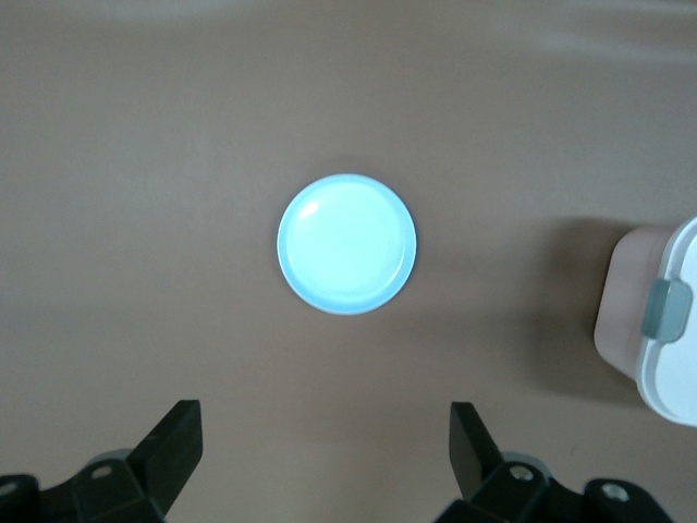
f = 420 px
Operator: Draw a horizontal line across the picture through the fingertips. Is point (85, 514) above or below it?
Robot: In the picture, point (85, 514) is below the fingertips.
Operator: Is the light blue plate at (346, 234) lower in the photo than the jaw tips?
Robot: No.
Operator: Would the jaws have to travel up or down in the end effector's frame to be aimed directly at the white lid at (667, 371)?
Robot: It's down in the gripper's frame.
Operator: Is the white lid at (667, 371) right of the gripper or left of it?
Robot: For the white lid at (667, 371), it's right.
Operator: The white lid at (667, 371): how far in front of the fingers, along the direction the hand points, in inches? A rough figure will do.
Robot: It's 11 inches.
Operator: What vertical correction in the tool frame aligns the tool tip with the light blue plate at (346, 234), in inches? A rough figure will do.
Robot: Go 3 inches up.
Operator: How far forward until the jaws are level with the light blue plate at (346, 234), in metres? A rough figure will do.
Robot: The light blue plate at (346, 234): 0.42 metres.
